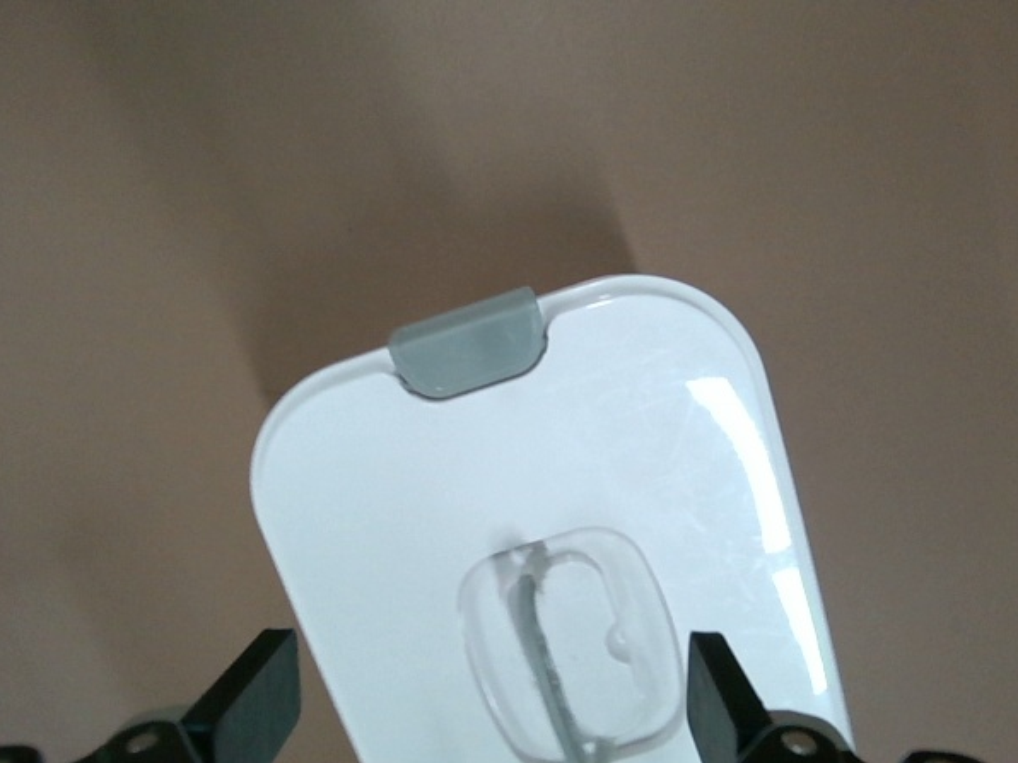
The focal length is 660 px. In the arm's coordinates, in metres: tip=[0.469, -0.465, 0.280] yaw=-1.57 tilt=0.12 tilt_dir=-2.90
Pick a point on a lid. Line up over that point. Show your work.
Lid: at (520, 495)
Going straight down, the gripper lands at: (502, 496)
Gap right in the image ≈ 0.008 m
Gap up in the image ≈ 0.000 m
Image right, in the arm's axes = (cos(yaw), sin(yaw)) = (cos(-1.57), sin(-1.57)) = (0.001, -1.000)
Image up, in the arm's axes = (-sin(yaw), cos(yaw)) = (1.000, 0.001)
Move = gap right * image right + gap up * image up = 0.008 * (0.001, -1.000) + 0.000 * (1.000, 0.001) = (0.000, -0.008) m
Target = tip + move = (0.469, -0.465) + (0.000, -0.008) = (0.469, -0.473) m
Distance to move = sqrt(0.000^2 + (-0.008)^2) = 0.008 m
Lined up to begin with (within 0.02 m)? 0.008 < 0.02, so yes
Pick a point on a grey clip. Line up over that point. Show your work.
Grey clip: at (479, 345)
Going straight down, the gripper lands at: (502, 496)
Gap right in the image ≈ -0.008 m
Gap up in the image ≈ 0.068 m
Image right, in the arm's axes = (cos(yaw), sin(yaw)) = (cos(-1.57), sin(-1.57)) = (0.001, -1.000)
Image up, in the arm's axes = (-sin(yaw), cos(yaw)) = (1.000, 0.001)
Move = gap right * image right + gap up * image up = -0.008 * (0.001, -1.000) + 0.068 * (1.000, 0.001) = (0.068, 0.008) m
Target = tip + move = (0.469, -0.465) + (0.068, 0.008) = (0.537, -0.457) m
Distance to move = sqrt(0.068^2 + 0.008^2) = 0.068 m
Lined up to begin with (within 0.02 m)? 0.068 >= 0.02, so no
